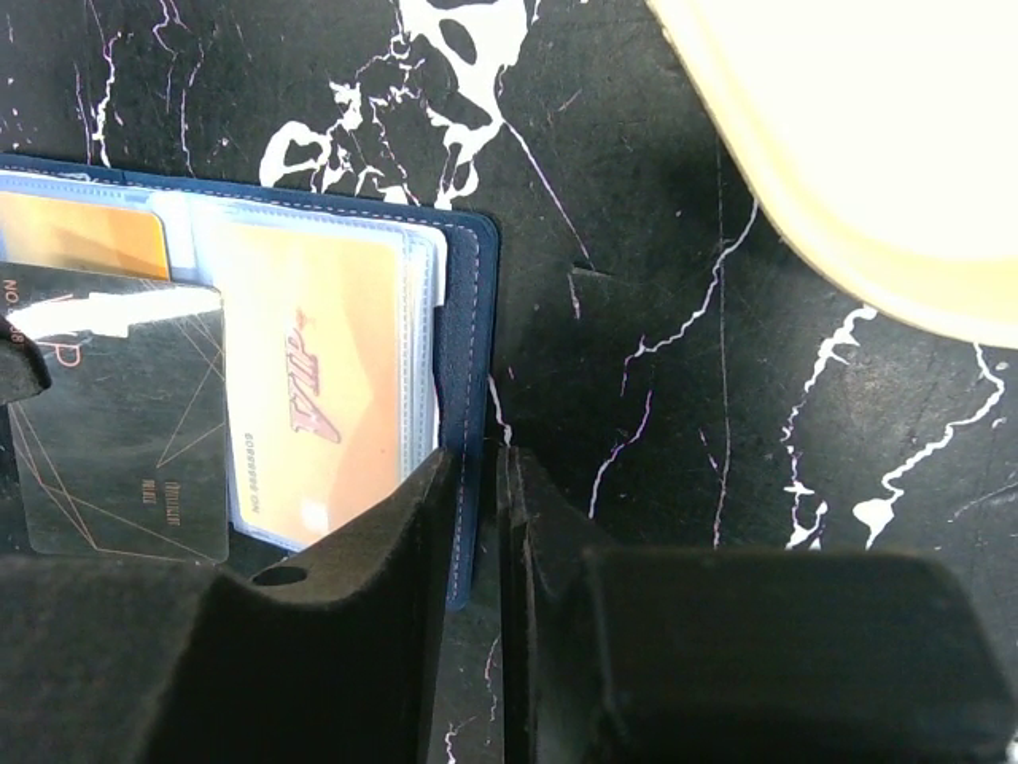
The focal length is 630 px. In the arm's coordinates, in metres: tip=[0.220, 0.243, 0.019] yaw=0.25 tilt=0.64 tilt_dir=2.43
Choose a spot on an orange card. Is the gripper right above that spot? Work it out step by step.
Orange card: at (309, 298)
Where the gripper would land: (478, 456)
Gap right in the picture ≈ -0.039 m
Gap up in the picture ≈ 0.036 m
Picture right, in the arm's axes = (cos(yaw), sin(yaw)) = (cos(0.25), sin(0.25)) = (0.969, 0.247)
Picture up, in the arm's axes = (-sin(yaw), cos(yaw)) = (-0.247, 0.969)
Move = gap right × picture right + gap up × picture up = -0.039 × (0.969, 0.247) + 0.036 × (-0.247, 0.969) = (-0.047, 0.025) m
Target = tip + move = (0.220, 0.243) + (-0.047, 0.025) = (0.173, 0.268) m
Distance to move = √((-0.047)² + 0.025²) = 0.053 m
Lined up (within 0.02 m)? 0.053 ≥ 0.02, so no
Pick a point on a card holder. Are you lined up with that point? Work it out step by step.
Card holder: at (454, 306)
Where the gripper would land: (478, 456)
Gap right in the picture ≈ -0.004 m
Gap up in the picture ≈ 0.037 m
Picture right, in the arm's axes = (cos(yaw), sin(yaw)) = (cos(0.25), sin(0.25)) = (0.969, 0.247)
Picture up, in the arm's axes = (-sin(yaw), cos(yaw)) = (-0.247, 0.969)
Move = gap right × picture right + gap up × picture up = -0.004 × (0.969, 0.247) + 0.037 × (-0.247, 0.969) = (-0.013, 0.035) m
Target = tip + move = (0.220, 0.243) + (-0.013, 0.035) = (0.207, 0.278) m
Distance to move = √((-0.013)² + 0.035²) = 0.037 m
Lined up (within 0.02 m)? 0.037 ≥ 0.02, so no
